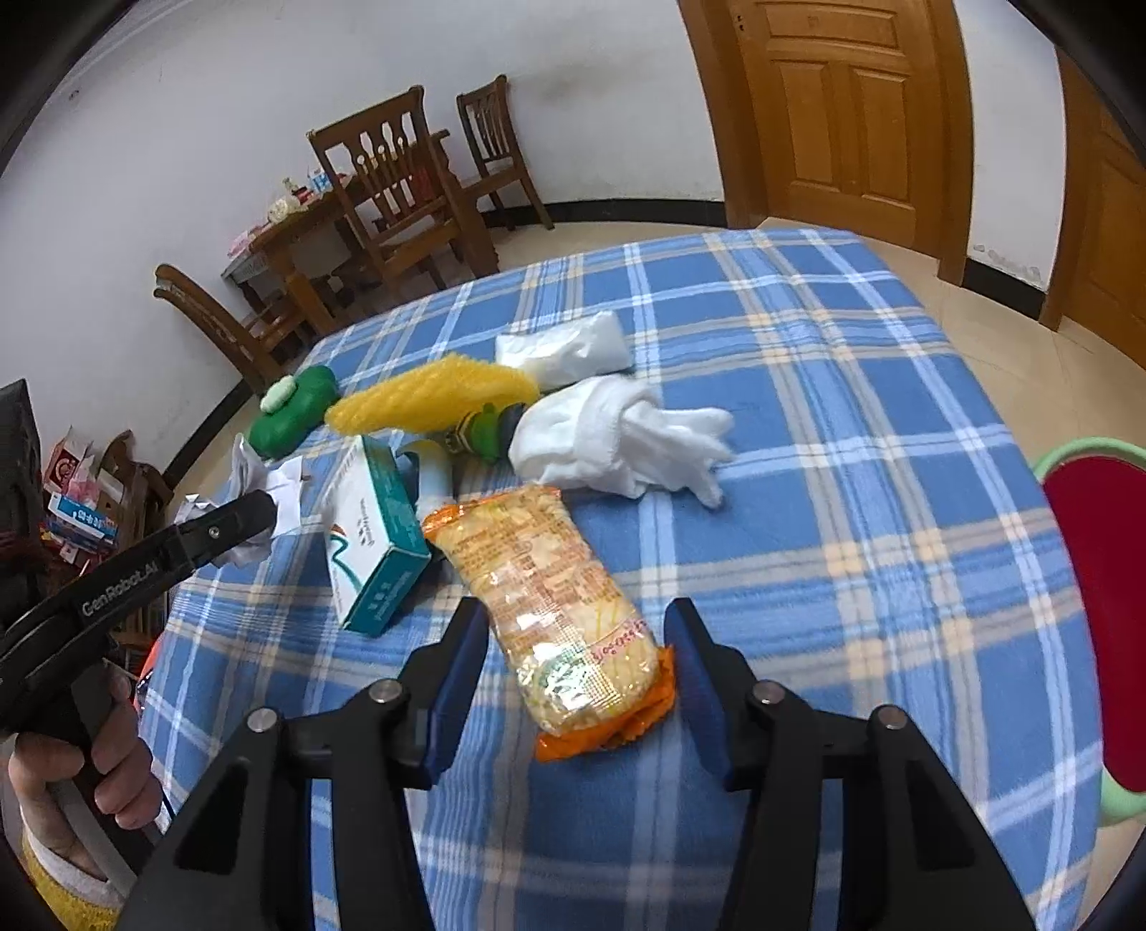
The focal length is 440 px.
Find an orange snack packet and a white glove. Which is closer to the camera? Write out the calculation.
Orange snack packet: pixel (552, 594), depth ≈ 11.7 cm
White glove: pixel (624, 437), depth ≈ 15.3 cm
Comparison: 11.7 < 15.3
Closer to the camera: orange snack packet
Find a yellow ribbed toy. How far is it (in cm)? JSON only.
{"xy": [437, 394], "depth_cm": 17.6}
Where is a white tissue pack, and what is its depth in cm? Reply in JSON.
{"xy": [566, 351], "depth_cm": 21.1}
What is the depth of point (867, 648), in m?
0.111
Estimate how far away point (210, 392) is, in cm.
181.4
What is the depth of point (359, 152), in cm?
85.9
